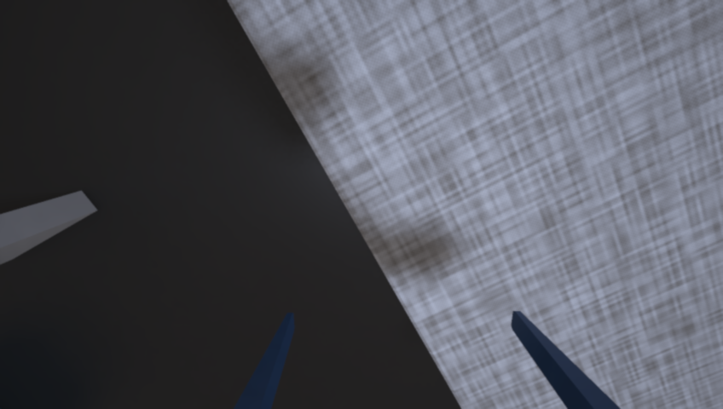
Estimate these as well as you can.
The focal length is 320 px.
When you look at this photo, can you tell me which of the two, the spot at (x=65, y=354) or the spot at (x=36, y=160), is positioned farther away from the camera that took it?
The spot at (x=65, y=354) is further.

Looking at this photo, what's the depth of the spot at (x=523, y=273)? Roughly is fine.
I'd say 19 centimeters.

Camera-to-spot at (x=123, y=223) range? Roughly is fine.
Roughly 107 centimeters from the viewpoint.

